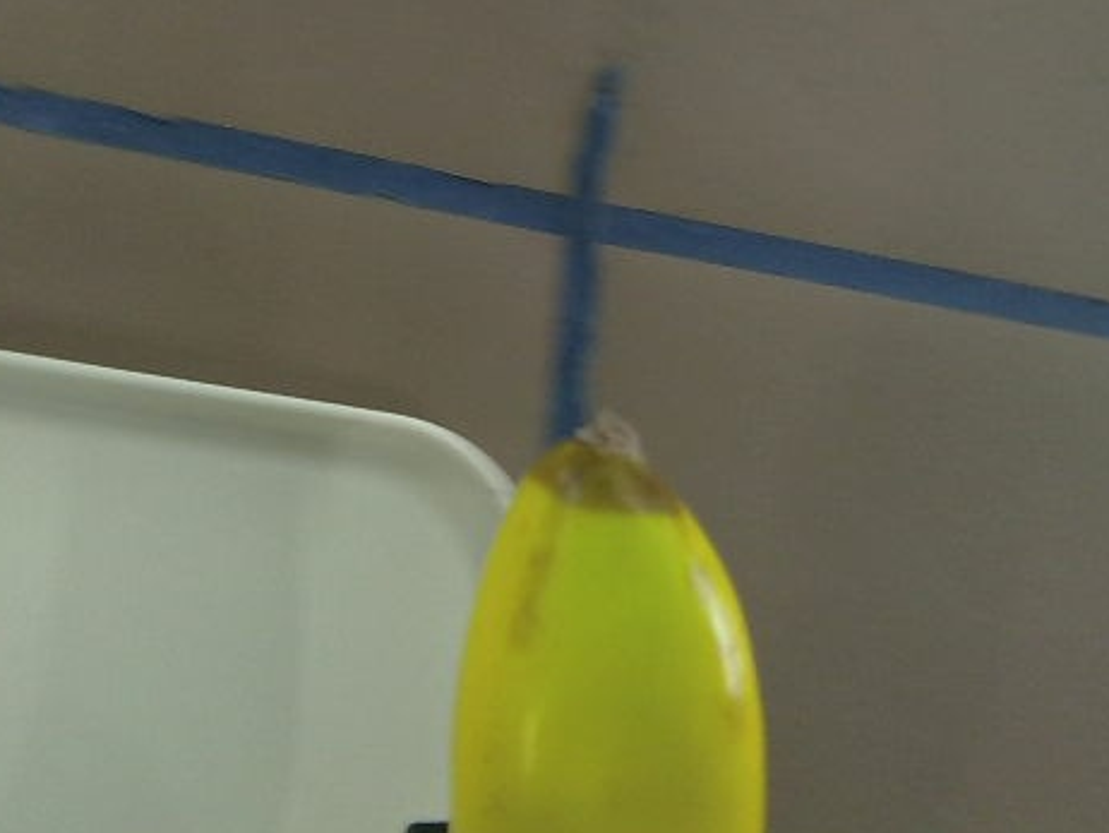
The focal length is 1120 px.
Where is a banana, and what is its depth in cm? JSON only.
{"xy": [610, 733], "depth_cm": 13.0}
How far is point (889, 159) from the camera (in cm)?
27.7
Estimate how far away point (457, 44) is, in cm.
27.0
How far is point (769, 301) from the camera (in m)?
0.269
